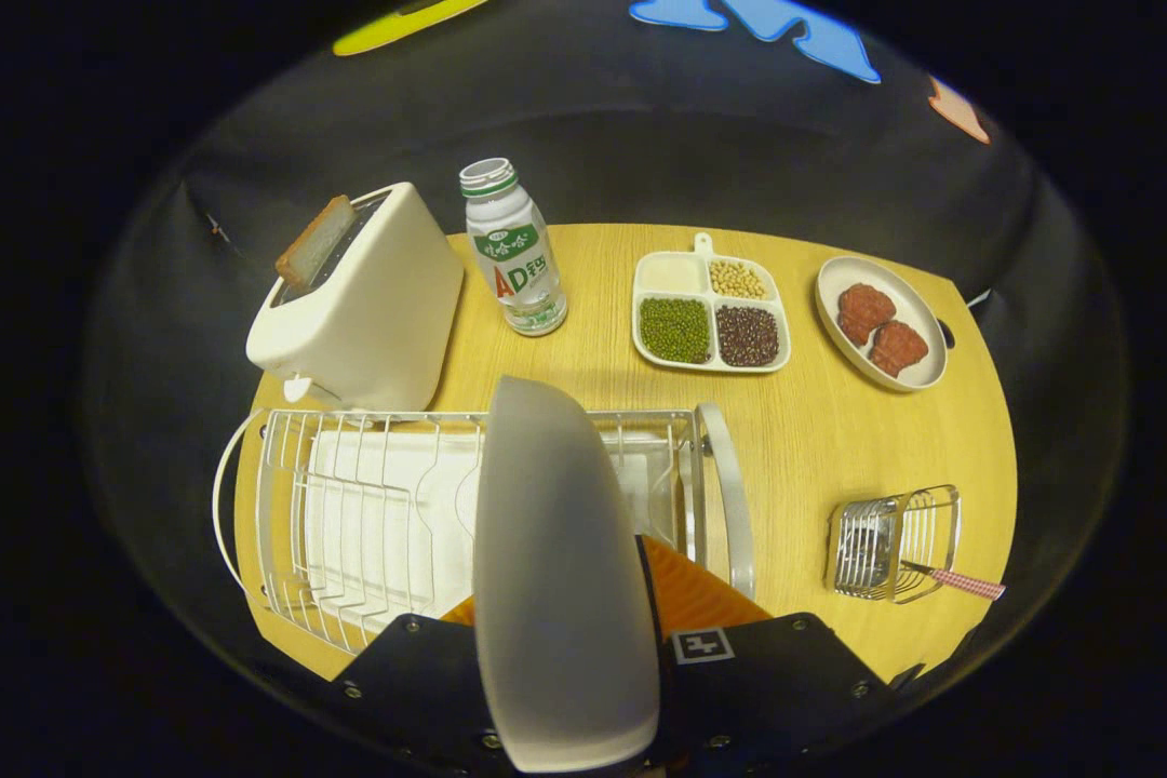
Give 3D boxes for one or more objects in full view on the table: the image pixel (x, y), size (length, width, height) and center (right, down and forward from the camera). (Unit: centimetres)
white divided tray: [698, 286], [19.2, 16.2, 1.8], [13.1, -12.0, 34.4] cm

